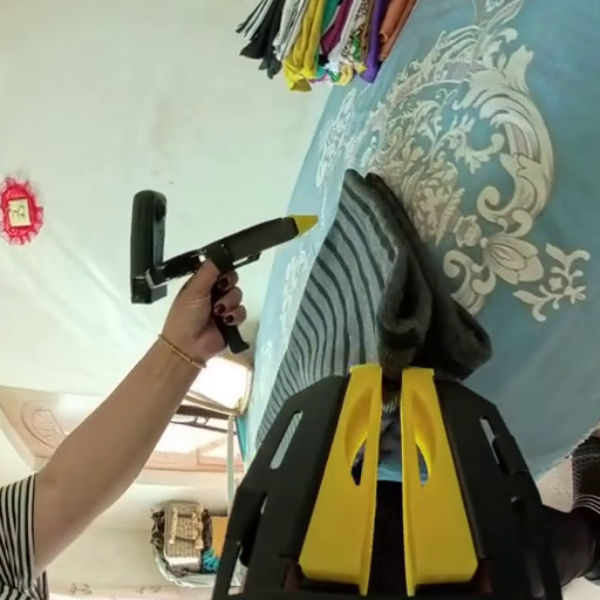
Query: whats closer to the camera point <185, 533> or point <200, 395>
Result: point <200, 395>
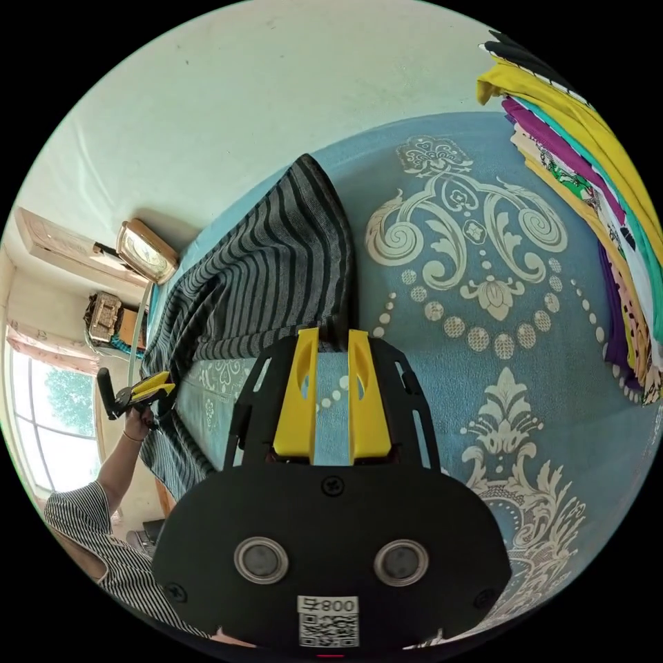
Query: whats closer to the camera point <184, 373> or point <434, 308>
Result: point <434, 308>
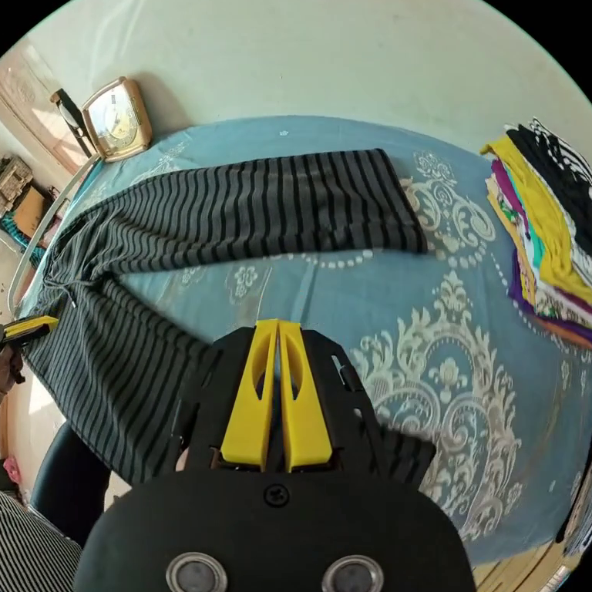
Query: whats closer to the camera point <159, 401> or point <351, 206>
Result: point <159, 401>
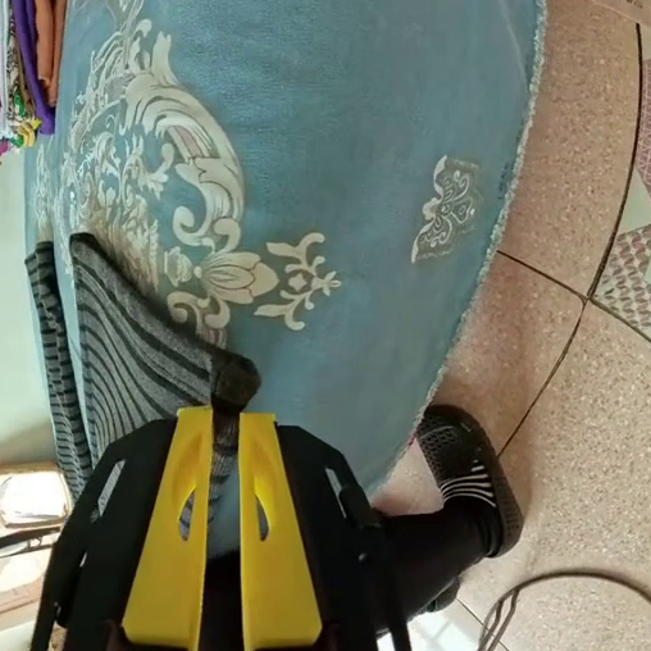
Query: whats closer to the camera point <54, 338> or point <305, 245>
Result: point <305, 245>
